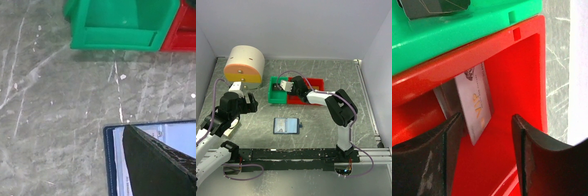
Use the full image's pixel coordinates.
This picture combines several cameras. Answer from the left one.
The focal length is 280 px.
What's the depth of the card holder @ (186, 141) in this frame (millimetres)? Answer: 398 mm.
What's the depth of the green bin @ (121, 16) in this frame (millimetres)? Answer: 400 mm.
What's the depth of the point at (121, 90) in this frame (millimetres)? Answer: 384 mm.
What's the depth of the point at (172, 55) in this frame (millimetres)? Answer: 422 mm.
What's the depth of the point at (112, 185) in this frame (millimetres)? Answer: 354 mm.
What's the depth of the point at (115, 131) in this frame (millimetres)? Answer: 365 mm.
